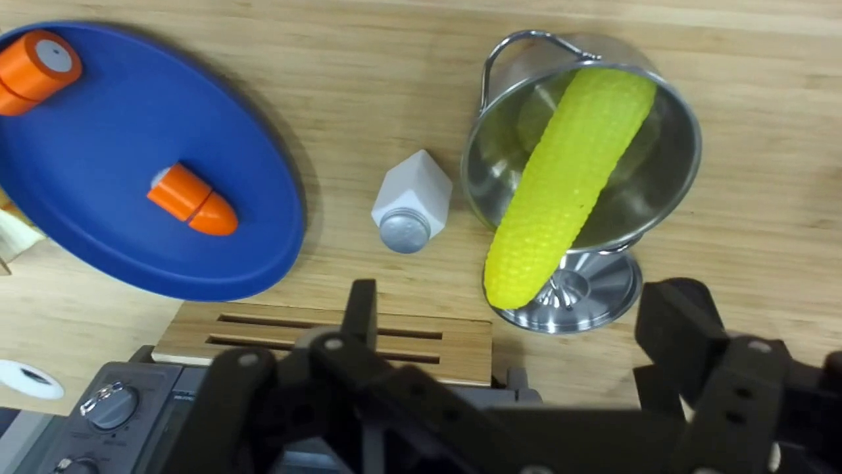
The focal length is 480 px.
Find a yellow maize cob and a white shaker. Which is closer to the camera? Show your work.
Yellow maize cob: pixel (606, 101), depth ≈ 23.9 cm
White shaker: pixel (413, 196), depth ≈ 28.9 cm
Compare the depths: 23.9 < 28.9
Answer: yellow maize cob
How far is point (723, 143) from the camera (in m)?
0.298
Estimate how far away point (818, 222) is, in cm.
32.5
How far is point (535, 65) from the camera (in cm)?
23.8
